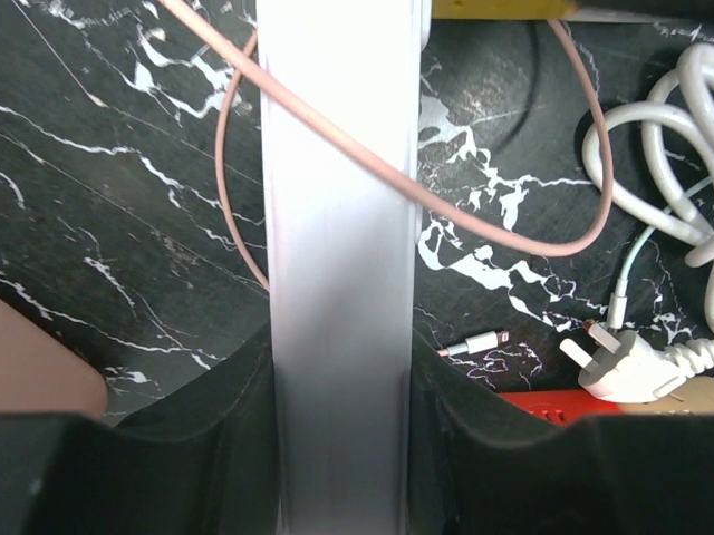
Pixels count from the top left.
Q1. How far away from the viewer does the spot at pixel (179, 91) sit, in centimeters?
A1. About 18.3 cm.

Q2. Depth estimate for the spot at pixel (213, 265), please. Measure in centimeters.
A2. 20.8 cm or so.

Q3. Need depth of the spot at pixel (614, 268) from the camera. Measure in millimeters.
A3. 228 mm from the camera.

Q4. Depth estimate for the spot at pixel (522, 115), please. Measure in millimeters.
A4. About 199 mm.

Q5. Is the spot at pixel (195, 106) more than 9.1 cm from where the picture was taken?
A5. Yes.

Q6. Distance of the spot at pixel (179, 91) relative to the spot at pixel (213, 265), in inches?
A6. I'd say 2.8 in.

